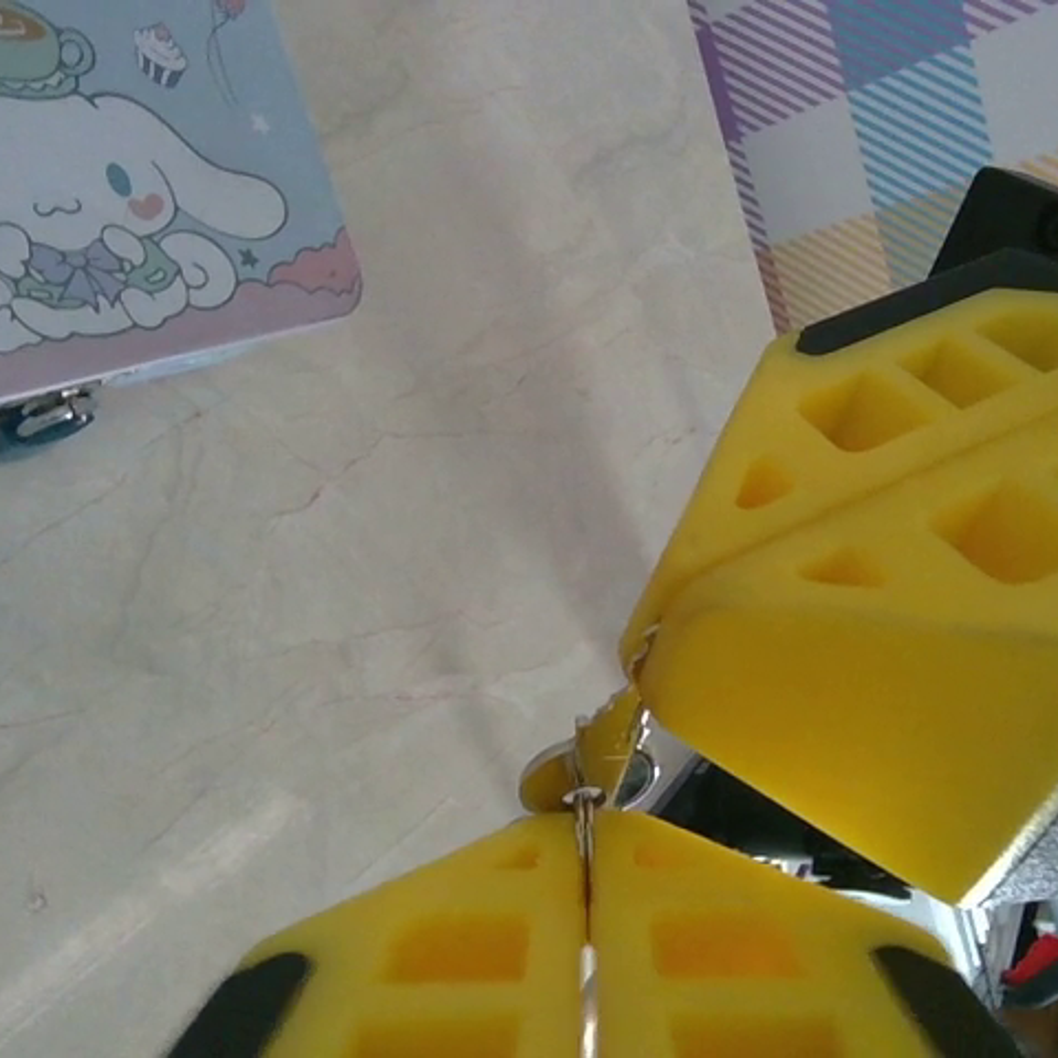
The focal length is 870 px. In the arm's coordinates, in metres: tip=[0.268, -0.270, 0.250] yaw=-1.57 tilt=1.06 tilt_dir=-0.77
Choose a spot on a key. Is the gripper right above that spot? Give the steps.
Key: pixel (616, 735)
Spot straight below the gripper: (587, 859)
Gap right in the picture: about -0.005 m (measured in the arm's xy plane; from this camera angle, the point appears right of the landing spot)
Gap up in the picture: about 0.013 m
Picture right, in the arm's axes = (cos(yaw), sin(yaw)) = (cos(-1.57), sin(-1.57)) = (0.001, -1.000)
Picture up, in the arm's axes = (-sin(yaw), cos(yaw)) = (1.000, 0.001)
Move = gap right * picture right + gap up * picture up = -0.005 * (0.001, -1.000) + 0.013 * (1.000, 0.001) = (0.013, 0.005) m
Goal = tip + move = (0.268, -0.270) + (0.013, 0.005) = (0.281, -0.265) m
Length of the move = sqrt(0.013^2 + 0.005^2) = 0.014 m
Lined up (within 0.02 m)? 0.014 < 0.02, so yes
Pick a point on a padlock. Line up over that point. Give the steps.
Padlock: pixel (34, 422)
Spot straight below the gripper: (587, 859)
Gap right in the picture: about 0.002 m
Gap up in the picture: about 0.095 m
Picture right, in the arm's axes = (cos(yaw), sin(yaw)) = (cos(-1.57), sin(-1.57)) = (0.001, -1.000)
Picture up, in the arm's axes = (-sin(yaw), cos(yaw)) = (1.000, 0.001)
Move = gap right * picture right + gap up * picture up = 0.002 * (0.001, -1.000) + 0.095 * (1.000, 0.001) = (0.095, -0.002) m
Goal = tip + move = (0.268, -0.270) + (0.095, -0.002) = (0.363, -0.272) m
Length of the move = sqrt(0.095^2 + (-0.002)^2) = 0.095 m
Lined up before the move (within 0.02 m)? 0.095 >= 0.02, so no
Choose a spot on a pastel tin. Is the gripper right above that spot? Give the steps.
Pastel tin: pixel (89, 179)
Spot straight below the gripper: (587, 859)
Gap right in the picture: about -0.007 m
Gap up in the picture: about 0.146 m
Picture right, in the arm's axes = (cos(yaw), sin(yaw)) = (cos(-1.57), sin(-1.57)) = (0.001, -1.000)
Picture up, in the arm's axes = (-sin(yaw), cos(yaw)) = (1.000, 0.001)
Move = gap right * picture right + gap up * picture up = -0.007 * (0.001, -1.000) + 0.146 * (1.000, 0.001) = (0.146, 0.007) m
Goal = tip + move = (0.268, -0.270) + (0.146, 0.007) = (0.414, -0.263) m
Length of the move = sqrt(0.146^2 + 0.007^2) = 0.146 m
Lined up (within 0.02 m)? 0.146 >= 0.02, so no
